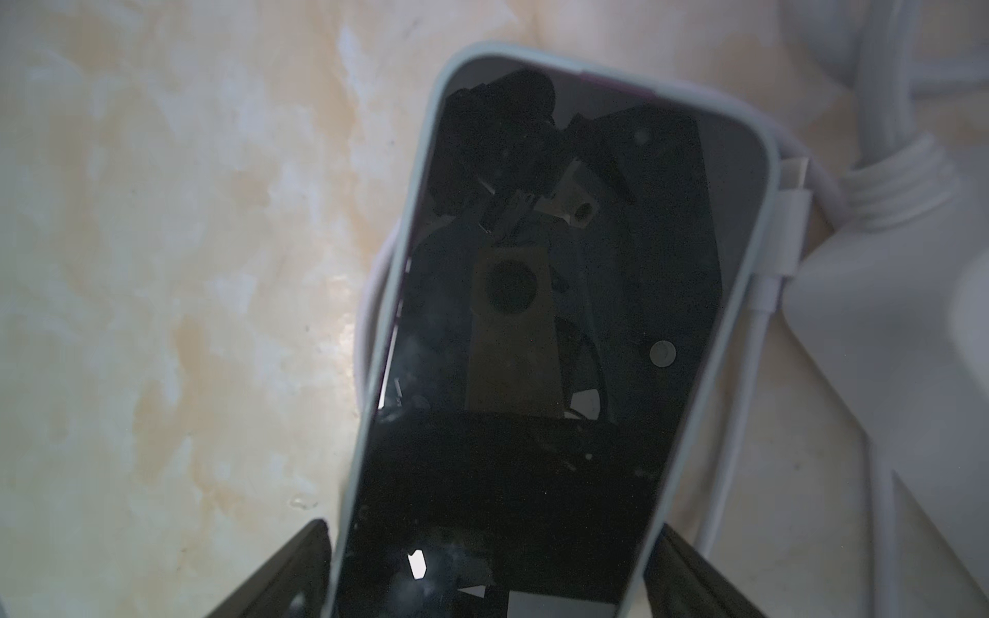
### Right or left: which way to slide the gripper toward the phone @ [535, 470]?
Right.

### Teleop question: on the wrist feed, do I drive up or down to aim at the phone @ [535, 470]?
Up.

